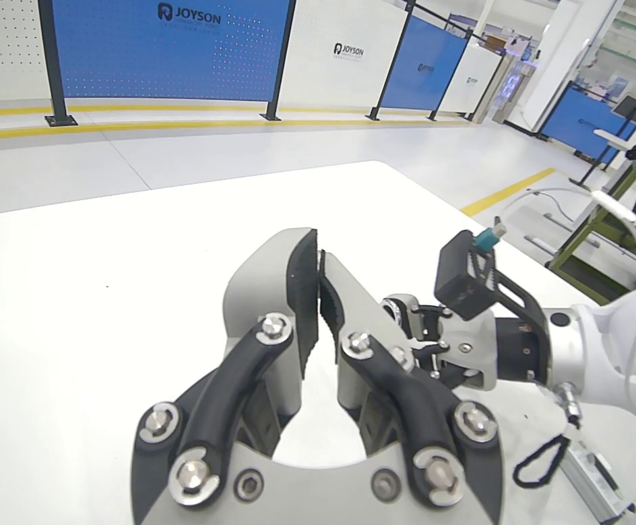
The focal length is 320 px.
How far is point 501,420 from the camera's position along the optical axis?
33.7cm

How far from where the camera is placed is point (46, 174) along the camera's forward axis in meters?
1.36

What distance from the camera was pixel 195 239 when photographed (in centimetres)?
42.9

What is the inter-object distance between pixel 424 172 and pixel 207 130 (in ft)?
5.81

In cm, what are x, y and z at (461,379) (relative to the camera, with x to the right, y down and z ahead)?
(12.9, 10.5, 28.3)

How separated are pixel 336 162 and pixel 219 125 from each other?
840mm

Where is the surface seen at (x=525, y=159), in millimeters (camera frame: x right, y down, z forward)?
(2779, -1383, 4134)

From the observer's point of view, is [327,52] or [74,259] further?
[327,52]

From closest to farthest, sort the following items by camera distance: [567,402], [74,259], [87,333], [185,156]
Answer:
1. [567,402]
2. [87,333]
3. [74,259]
4. [185,156]

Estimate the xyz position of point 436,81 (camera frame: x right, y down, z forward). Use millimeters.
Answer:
(1509, -2308, 3976)

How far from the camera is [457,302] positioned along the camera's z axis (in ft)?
0.74

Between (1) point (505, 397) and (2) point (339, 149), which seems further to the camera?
(2) point (339, 149)

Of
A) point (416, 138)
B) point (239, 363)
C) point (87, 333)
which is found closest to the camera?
point (239, 363)

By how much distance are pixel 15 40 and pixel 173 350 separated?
6.686 feet

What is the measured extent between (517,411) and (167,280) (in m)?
0.42

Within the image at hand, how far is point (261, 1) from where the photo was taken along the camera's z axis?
2057 millimetres

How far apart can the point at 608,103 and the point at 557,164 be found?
1201mm

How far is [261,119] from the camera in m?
2.49

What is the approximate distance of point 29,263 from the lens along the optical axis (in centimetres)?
33.4

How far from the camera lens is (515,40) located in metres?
4.58

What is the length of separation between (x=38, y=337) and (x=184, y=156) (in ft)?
5.67

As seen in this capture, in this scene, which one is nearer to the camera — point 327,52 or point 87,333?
point 87,333

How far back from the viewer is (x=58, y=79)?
160.9 centimetres
